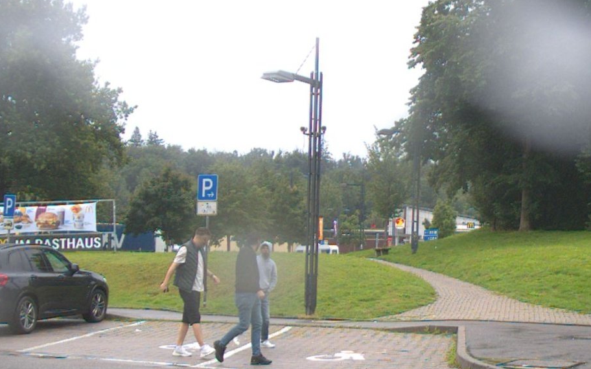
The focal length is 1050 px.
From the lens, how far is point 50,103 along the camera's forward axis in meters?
55.6

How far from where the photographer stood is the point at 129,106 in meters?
55.7

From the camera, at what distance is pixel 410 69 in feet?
151

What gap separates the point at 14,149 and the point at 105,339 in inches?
1344

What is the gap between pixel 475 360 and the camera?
13.1m

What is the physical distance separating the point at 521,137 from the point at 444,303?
23649 millimetres

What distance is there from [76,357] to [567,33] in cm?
2953

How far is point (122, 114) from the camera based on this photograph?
5583 centimetres

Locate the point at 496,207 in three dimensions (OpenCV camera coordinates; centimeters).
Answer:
(1028, 111, 5308)

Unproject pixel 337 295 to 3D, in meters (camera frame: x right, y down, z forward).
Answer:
(1.01, 2.58, 25.36)

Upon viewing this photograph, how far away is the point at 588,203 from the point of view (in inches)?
1861

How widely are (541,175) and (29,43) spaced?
25.1m

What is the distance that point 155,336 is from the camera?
19.6m

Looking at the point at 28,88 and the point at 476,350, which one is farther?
the point at 28,88

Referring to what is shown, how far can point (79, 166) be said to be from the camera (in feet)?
193

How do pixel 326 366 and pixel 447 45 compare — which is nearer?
pixel 326 366

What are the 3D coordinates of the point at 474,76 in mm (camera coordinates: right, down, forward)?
(7123, -4145, 41503)

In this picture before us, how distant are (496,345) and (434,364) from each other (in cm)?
144

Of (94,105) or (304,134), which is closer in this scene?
(304,134)

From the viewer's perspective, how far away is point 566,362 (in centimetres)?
1283

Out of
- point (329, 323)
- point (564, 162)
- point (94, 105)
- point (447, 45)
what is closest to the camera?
point (329, 323)

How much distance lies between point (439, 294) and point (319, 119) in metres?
5.43

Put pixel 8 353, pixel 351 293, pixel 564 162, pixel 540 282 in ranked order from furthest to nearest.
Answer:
pixel 564 162 > pixel 540 282 > pixel 351 293 > pixel 8 353
